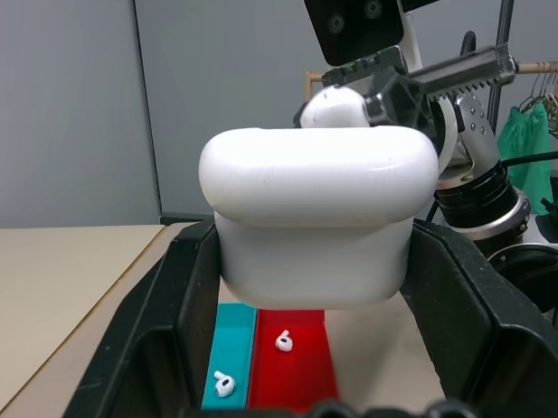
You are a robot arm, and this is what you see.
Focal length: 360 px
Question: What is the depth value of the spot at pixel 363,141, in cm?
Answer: 7.5 cm

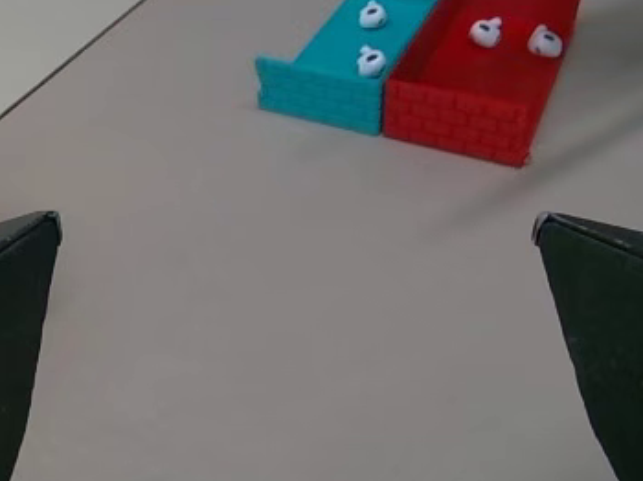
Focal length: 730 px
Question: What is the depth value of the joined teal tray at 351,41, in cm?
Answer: 42.0 cm

